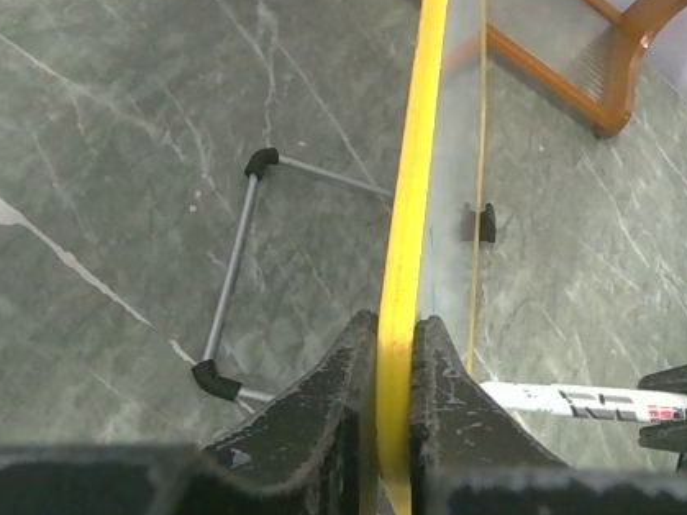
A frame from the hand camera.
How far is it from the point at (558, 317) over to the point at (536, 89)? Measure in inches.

8.9in

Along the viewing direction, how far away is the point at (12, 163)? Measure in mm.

376mm

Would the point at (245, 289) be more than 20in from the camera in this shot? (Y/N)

N

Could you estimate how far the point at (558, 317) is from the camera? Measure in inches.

19.6in

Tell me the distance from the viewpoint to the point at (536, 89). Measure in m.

0.614m

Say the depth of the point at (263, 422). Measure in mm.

91mm

